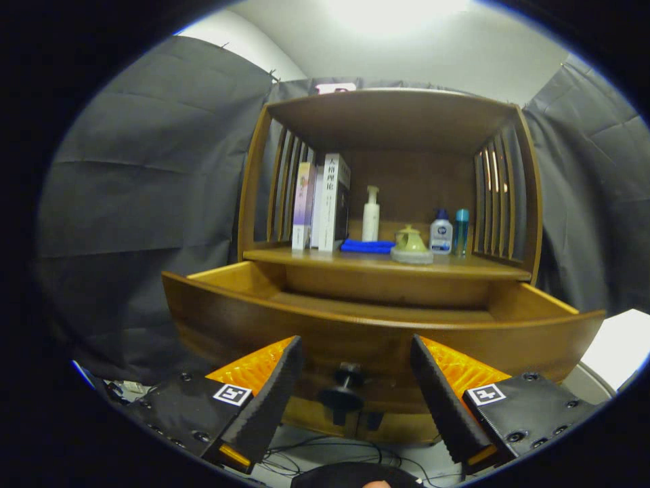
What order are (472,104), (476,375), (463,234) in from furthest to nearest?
(463,234) → (472,104) → (476,375)

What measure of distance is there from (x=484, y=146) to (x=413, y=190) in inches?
10.95

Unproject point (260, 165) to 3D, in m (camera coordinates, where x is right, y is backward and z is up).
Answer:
(-0.142, -0.431, 0.188)

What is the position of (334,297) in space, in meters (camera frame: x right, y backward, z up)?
(0.020, -0.493, -0.140)

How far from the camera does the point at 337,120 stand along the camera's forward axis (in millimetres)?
481

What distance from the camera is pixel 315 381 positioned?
0.160 meters

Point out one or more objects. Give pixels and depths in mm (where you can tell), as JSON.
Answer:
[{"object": "blue cloth", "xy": [366, 246], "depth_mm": 523}, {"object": "white pump bottle", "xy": [371, 216], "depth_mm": 573}, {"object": "dark round knob", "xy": [343, 390]}, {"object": "thin teal bottle", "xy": [461, 230], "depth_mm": 505}, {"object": "wooden cabinet", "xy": [390, 114], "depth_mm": 420}, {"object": "small green teapot", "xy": [410, 245], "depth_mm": 361}]

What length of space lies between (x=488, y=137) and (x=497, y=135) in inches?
1.92

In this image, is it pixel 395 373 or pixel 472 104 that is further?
pixel 472 104

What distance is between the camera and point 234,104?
0.934 m

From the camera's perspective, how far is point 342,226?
603 mm

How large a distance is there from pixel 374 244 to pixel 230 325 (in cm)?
41.0

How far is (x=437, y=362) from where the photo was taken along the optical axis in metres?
0.093

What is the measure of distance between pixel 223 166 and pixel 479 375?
1138 mm

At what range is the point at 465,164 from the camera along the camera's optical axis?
1.853 feet

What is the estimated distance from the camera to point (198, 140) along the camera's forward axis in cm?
80.0

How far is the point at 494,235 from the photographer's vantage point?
1.370ft

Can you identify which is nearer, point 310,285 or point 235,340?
point 235,340
